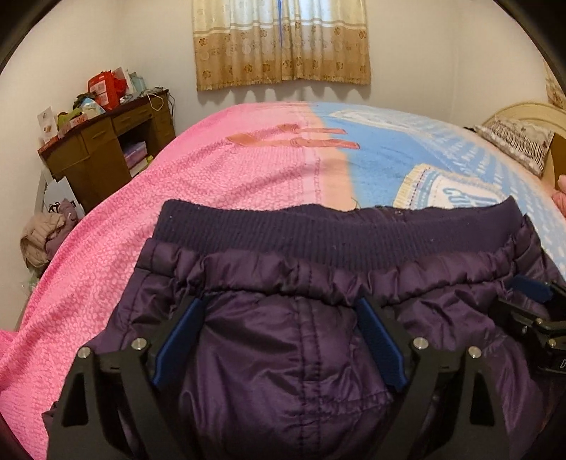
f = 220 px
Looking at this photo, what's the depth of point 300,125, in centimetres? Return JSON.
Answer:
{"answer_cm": 51.1}
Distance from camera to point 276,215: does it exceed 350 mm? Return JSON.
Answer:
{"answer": false}
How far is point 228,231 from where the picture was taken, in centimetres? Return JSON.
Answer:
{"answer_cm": 14.4}
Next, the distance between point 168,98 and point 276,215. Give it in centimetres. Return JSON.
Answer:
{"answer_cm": 194.3}
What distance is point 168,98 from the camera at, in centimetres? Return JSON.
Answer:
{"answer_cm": 137.1}
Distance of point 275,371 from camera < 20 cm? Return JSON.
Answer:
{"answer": true}
